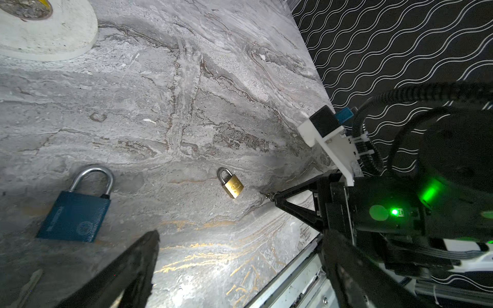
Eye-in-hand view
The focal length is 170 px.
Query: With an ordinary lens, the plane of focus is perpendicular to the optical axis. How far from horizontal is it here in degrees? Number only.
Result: 42
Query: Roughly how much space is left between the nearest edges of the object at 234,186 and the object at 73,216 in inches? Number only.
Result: 4.9
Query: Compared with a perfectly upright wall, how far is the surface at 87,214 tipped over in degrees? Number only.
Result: 89
